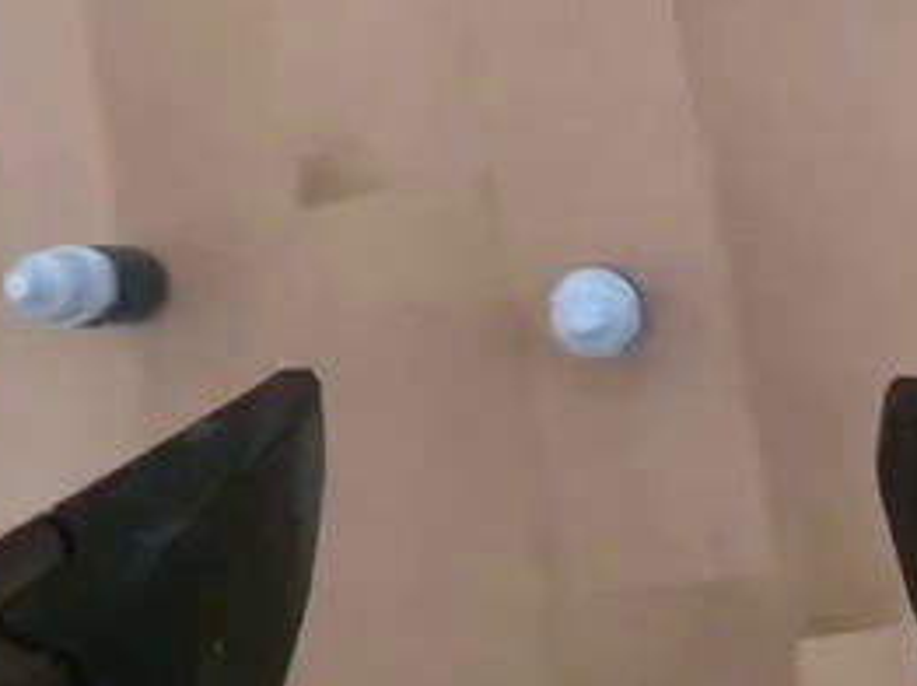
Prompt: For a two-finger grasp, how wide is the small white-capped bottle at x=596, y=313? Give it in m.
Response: about 0.017 metres

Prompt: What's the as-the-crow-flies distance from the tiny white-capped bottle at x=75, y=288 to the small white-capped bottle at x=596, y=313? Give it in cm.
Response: about 11.0 centimetres

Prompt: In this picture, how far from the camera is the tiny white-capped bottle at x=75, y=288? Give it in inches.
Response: about 9.4 inches

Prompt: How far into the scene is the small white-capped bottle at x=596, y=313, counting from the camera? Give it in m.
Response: about 0.216 metres

